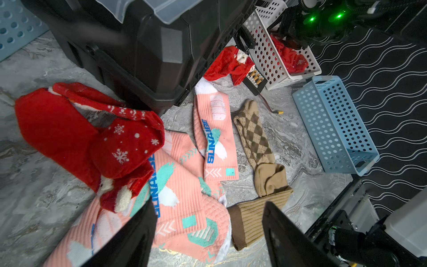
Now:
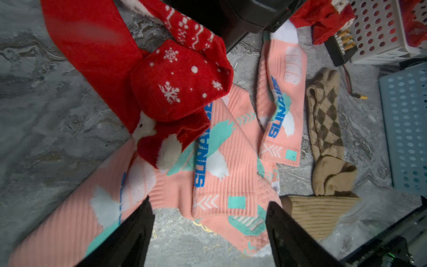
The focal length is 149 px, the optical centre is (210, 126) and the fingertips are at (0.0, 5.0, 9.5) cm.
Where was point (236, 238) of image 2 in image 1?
[198, 251]
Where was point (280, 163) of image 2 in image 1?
[224, 180]
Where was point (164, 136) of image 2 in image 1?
[118, 189]
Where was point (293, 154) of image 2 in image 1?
[232, 170]
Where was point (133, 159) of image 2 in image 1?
[100, 211]
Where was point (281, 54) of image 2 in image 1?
[207, 102]
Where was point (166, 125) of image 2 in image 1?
[120, 180]
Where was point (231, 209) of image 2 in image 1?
[186, 228]
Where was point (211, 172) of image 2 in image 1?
[164, 204]
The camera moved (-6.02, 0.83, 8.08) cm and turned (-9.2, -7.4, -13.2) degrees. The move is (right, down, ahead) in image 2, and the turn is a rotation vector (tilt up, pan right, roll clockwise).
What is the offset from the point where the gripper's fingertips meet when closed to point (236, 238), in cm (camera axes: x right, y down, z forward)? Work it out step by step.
Same point in image 1: (198, 251)
Lens distortion: small
Without the rotation = (198, 251) rotated by (9.2, 7.4, 13.2) degrees = (195, 211)
Disparity in x = 195 - 236 = -41 px
Pixels from centre = 195 - 210 = -15 px
Depth = (focal length * move right - pixels from centre * move ahead) / disparity = (149 * (-6.02) - (-15) * 8.08) / (-41) = (-896.98 - (-121.2)) / (-41) = -775.78 / (-41) = 18.9 cm
Right of the camera ~ 3.4 cm
Down from the camera ~ 13.3 cm
From the fingertips = (right, down, depth) - fingertips = (3.4, 13.3, 18.9) - (0.0, 5.0, 9.5) = (3.4, 8.3, 9.4) cm
Would closing now pinch that exact spot? no
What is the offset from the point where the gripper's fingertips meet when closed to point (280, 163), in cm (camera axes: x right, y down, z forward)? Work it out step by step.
Same point in image 1: (224, 180)
Lens distortion: small
Without the rotation = (224, 180) rotated by (9.2, 7.4, 13.2) degrees = (233, 159)
Disparity in x = 233 - 280 = -47 px
Pixels from centre = 233 - 210 = 23 px
Depth = (focal length * move right - pixels from centre * move ahead) / disparity = (149 * (-6.02) - 23 * 8.08) / (-47) = (-896.98 - 185.84) / (-47) = -1082.82 / (-47) = 23.0 cm
Right of the camera ~ 10.8 cm
Down from the camera ~ 5.4 cm
From the fingertips = (right, down, depth) - fingertips = (10.8, 5.4, 23.0) - (0.0, 5.0, 9.5) = (10.8, 0.4, 13.5) cm
Would closing now pinch that exact spot? no
